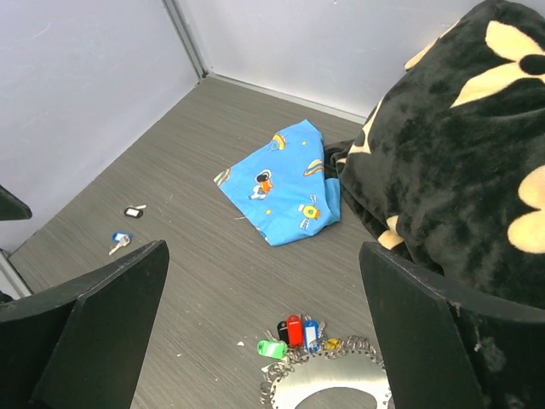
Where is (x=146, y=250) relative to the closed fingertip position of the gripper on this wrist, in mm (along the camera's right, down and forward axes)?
(-45, -2, -20)

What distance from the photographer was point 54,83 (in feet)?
2.461

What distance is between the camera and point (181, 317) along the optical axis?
585mm

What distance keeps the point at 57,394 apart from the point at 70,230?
808 millimetres

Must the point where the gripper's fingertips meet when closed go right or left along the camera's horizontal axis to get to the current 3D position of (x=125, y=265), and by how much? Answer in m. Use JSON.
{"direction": "left", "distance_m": 0.045}

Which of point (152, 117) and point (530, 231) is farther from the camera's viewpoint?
point (152, 117)

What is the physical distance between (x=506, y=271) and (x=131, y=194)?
2.392ft

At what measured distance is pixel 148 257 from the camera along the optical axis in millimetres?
127

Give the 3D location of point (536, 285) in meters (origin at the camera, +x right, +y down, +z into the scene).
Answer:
(0.256, 0.074, 0.315)

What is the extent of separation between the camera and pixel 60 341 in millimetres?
74

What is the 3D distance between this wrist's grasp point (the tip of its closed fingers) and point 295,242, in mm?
470

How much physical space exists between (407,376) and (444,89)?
0.419 metres

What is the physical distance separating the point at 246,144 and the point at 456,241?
0.520 metres

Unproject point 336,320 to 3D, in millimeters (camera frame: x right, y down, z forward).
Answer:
(108, 176, 521)

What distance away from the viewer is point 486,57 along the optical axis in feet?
1.300

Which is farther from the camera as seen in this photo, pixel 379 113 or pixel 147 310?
pixel 379 113

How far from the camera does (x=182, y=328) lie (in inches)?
22.59

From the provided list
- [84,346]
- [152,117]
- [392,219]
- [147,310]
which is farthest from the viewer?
[152,117]

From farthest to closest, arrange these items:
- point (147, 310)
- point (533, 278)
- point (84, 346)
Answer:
1. point (533, 278)
2. point (147, 310)
3. point (84, 346)

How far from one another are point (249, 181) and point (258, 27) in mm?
366

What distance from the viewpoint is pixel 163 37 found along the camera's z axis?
899mm

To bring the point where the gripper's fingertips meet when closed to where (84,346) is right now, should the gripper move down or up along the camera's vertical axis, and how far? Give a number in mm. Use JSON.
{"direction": "down", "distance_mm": 17}

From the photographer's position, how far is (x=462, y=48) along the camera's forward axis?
1.376 feet

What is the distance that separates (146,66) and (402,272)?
96.4 centimetres

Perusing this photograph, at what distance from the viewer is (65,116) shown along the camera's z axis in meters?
0.796

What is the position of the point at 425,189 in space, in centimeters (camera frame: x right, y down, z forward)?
(19.9, -2.4, 42.1)
